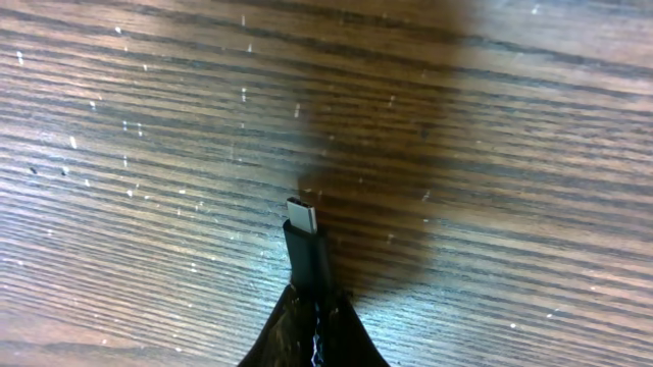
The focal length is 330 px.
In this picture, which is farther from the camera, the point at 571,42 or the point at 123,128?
the point at 123,128

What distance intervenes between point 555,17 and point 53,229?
150mm

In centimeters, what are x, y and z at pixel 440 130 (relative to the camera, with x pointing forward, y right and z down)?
(7.3, 2.6, -1.1)

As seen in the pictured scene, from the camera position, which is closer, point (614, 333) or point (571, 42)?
point (571, 42)

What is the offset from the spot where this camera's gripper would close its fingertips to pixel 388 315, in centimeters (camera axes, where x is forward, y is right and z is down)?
(0.4, 1.9, 0.5)

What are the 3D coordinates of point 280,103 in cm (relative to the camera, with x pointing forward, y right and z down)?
(7.7, -1.0, -1.8)

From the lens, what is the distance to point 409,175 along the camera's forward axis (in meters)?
0.079

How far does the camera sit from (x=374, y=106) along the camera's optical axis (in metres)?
0.074

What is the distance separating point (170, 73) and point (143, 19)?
0.013 metres

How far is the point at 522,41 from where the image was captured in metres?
0.063

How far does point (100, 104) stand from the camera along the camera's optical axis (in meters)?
0.086

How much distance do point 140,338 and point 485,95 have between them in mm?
143

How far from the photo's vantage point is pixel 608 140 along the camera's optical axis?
68mm

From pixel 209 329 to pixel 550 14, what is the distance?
0.129 m

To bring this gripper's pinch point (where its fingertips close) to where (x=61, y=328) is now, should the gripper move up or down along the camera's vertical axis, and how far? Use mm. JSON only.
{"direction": "down", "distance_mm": 25}

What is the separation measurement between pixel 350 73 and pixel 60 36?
7.2cm

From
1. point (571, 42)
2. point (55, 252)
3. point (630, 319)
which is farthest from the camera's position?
point (55, 252)

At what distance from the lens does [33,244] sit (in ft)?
0.377

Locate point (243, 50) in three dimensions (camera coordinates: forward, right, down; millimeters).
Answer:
(74, -18, -29)

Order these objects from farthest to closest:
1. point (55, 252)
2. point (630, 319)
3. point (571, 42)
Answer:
point (55, 252)
point (630, 319)
point (571, 42)

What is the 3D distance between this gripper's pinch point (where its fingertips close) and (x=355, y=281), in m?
0.011

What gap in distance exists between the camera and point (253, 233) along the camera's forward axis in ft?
0.311

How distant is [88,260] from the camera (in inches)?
4.45

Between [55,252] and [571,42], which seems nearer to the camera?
[571,42]

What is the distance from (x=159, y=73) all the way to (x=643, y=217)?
0.116 m

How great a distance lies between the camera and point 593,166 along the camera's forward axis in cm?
7.0

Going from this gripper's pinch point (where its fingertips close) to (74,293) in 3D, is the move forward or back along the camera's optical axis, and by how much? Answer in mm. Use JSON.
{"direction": "forward", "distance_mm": 27}
